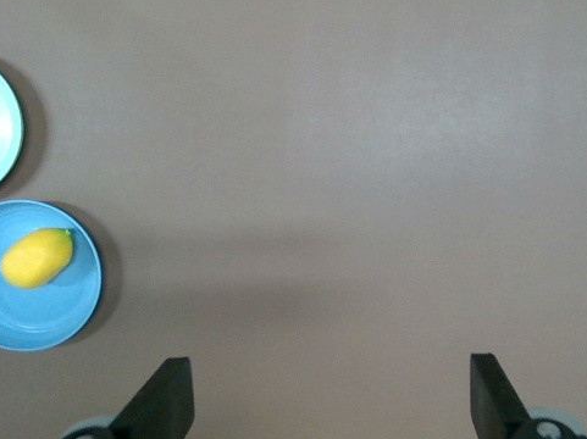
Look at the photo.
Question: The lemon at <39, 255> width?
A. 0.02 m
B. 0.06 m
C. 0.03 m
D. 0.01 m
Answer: B

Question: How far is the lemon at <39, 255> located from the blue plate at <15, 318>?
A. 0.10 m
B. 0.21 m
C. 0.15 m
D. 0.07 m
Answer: C

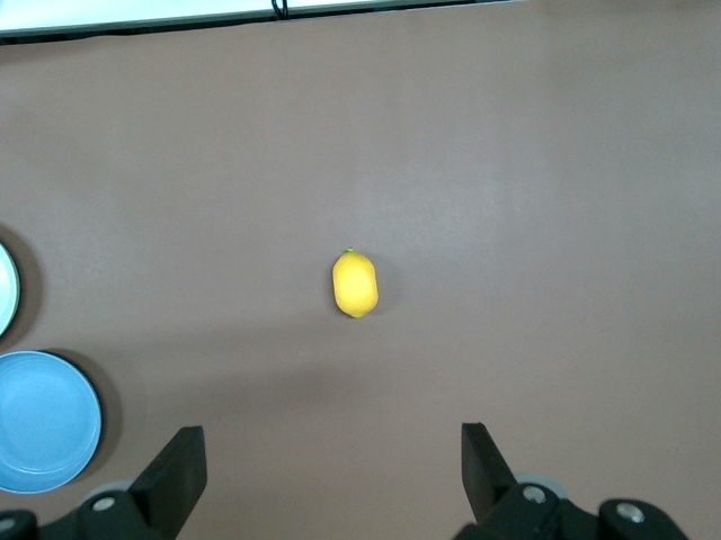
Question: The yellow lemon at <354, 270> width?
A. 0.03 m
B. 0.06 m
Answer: B

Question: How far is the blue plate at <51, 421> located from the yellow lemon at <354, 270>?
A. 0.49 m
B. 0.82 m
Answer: A

